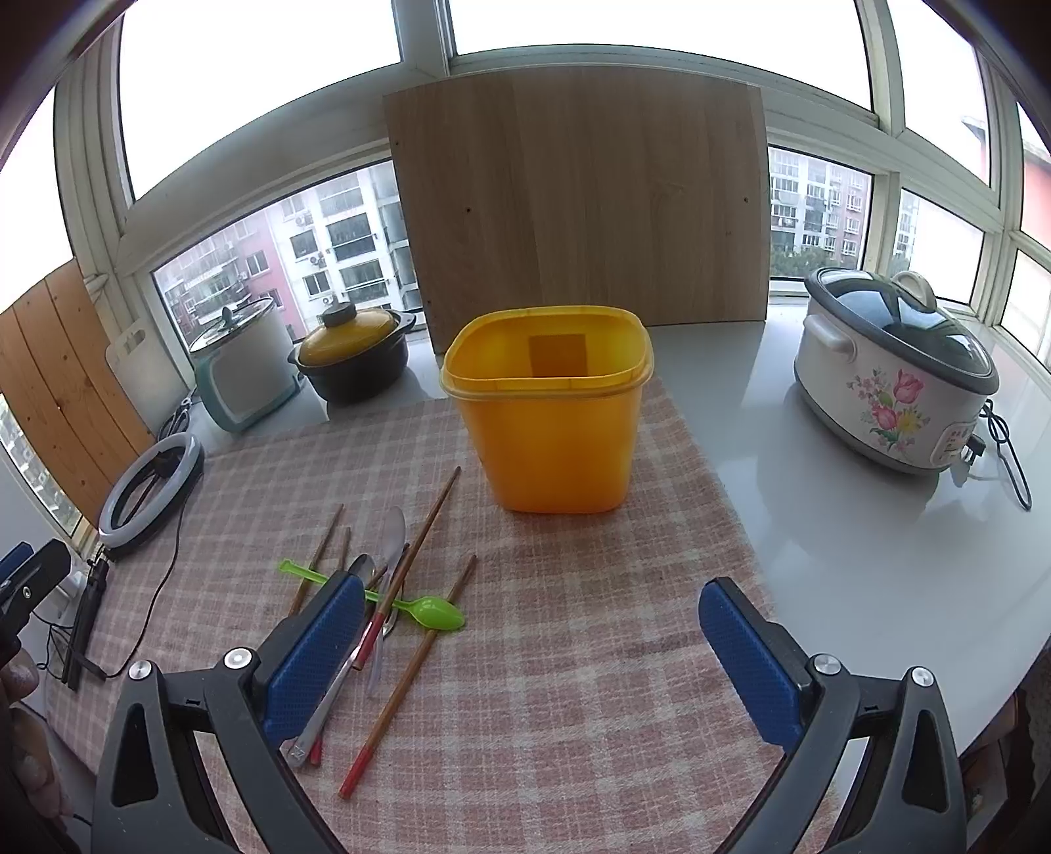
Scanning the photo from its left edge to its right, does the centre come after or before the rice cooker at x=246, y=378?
after
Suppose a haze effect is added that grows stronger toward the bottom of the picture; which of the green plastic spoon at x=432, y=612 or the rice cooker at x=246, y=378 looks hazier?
the green plastic spoon
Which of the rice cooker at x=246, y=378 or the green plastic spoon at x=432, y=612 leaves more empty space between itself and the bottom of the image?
the rice cooker
